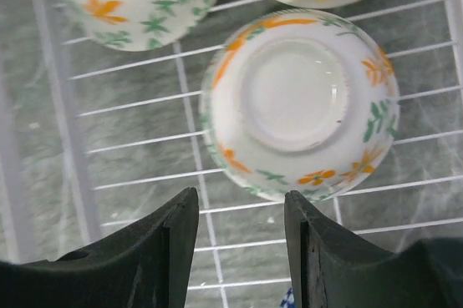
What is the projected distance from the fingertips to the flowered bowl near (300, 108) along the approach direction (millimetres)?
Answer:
37
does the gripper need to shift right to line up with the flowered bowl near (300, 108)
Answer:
yes
